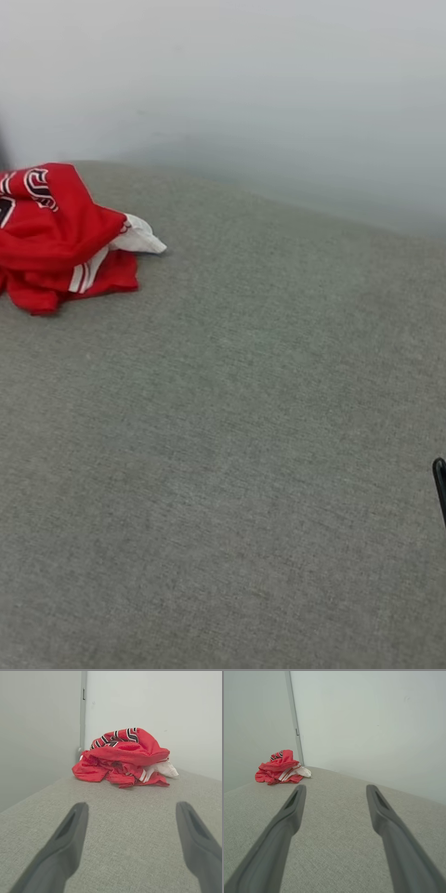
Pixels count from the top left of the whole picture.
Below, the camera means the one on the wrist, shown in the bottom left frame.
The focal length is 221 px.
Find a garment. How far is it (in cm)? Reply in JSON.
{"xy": [123, 757], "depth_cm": 40.4}
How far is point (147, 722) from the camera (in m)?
0.785
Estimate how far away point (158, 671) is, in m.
0.704
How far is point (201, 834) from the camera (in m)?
0.082
